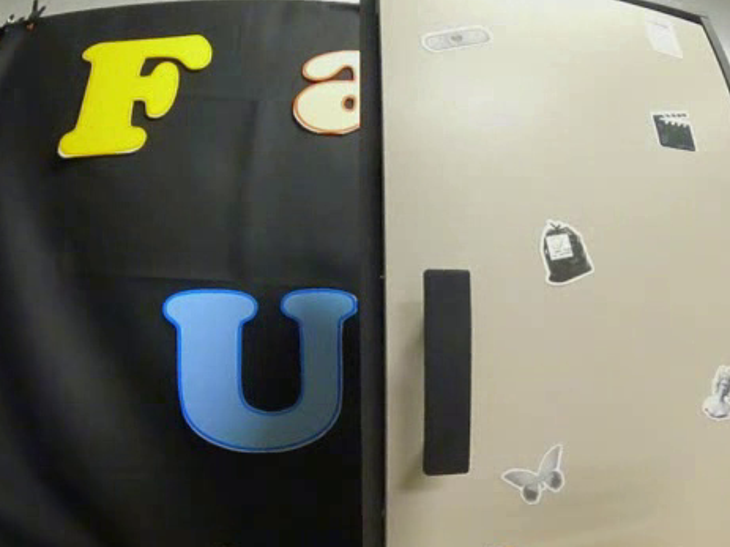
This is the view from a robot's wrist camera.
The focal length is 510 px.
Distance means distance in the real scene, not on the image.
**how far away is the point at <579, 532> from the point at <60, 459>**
0.787 meters

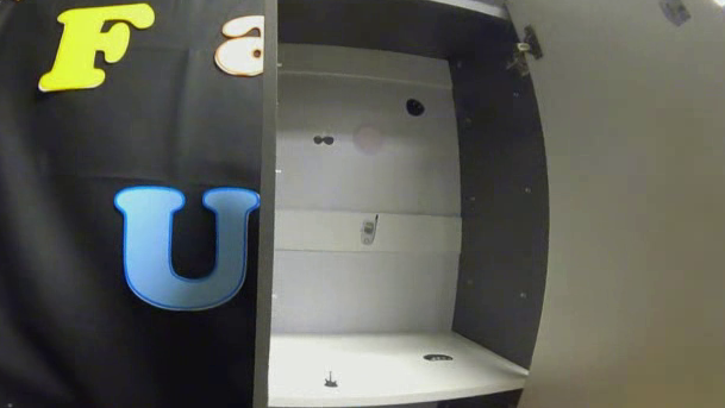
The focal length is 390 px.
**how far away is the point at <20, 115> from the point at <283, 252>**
0.721 meters

